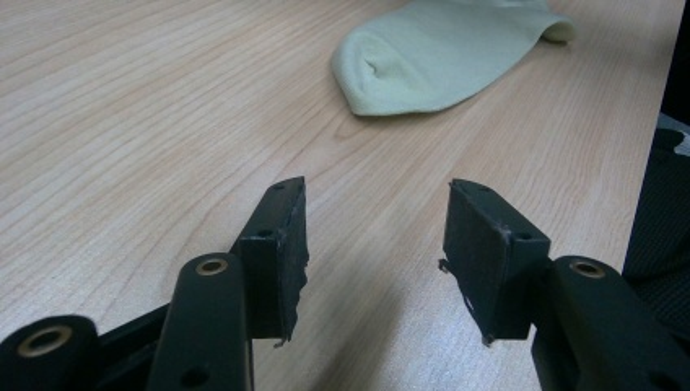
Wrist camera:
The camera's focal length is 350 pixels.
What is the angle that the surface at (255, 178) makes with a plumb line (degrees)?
90°

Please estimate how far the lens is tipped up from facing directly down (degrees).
35°

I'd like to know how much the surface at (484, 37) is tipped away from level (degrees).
2°

